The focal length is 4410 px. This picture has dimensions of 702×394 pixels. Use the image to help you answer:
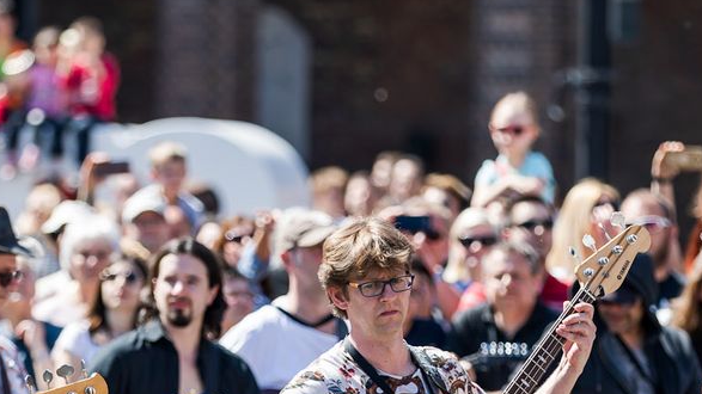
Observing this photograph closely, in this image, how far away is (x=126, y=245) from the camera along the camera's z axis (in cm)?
1774

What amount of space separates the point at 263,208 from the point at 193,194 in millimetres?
6707

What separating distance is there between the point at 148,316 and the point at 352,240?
3.75 meters

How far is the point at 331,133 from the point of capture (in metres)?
48.8

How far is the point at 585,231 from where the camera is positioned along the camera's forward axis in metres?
18.6

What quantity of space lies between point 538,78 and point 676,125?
794 centimetres

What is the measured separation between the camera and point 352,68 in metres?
48.3

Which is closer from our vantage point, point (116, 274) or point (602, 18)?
point (116, 274)

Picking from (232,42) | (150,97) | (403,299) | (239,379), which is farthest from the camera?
(150,97)

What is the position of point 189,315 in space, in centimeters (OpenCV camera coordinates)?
(-51, 38, 1403)

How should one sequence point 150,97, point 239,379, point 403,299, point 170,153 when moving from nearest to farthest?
point 403,299 < point 239,379 < point 170,153 < point 150,97

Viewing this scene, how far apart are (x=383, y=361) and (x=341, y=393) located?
211 millimetres

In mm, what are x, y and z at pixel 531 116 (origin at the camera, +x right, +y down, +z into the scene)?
(921, -412, 22486)

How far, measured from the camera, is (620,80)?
46221mm

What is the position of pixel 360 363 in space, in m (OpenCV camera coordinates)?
(0.02, 0.40, 10.61)

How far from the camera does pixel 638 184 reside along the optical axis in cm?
4583

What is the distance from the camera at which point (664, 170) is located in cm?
2188

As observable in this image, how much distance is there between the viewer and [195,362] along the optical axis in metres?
14.1

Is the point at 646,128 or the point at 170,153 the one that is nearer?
the point at 170,153

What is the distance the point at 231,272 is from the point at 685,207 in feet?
89.2

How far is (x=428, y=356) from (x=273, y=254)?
26.8ft

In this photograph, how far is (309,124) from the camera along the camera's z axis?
161ft

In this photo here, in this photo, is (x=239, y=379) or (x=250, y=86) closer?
(x=239, y=379)
